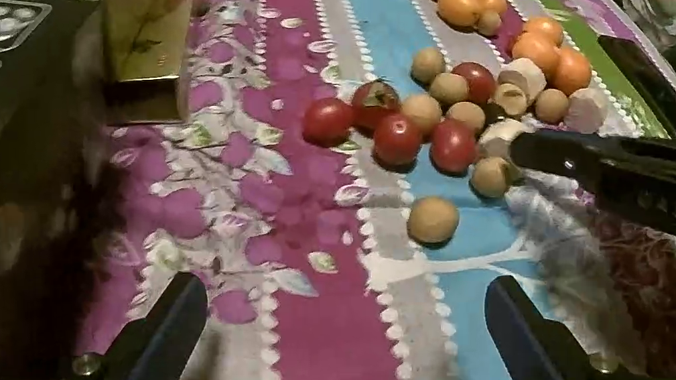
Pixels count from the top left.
Is the red tomato seen at (329, 118)'s width under 5 cm?
Answer:
yes
Find the depth of the red tomato seen at (329, 118).
Answer:
22.0 cm
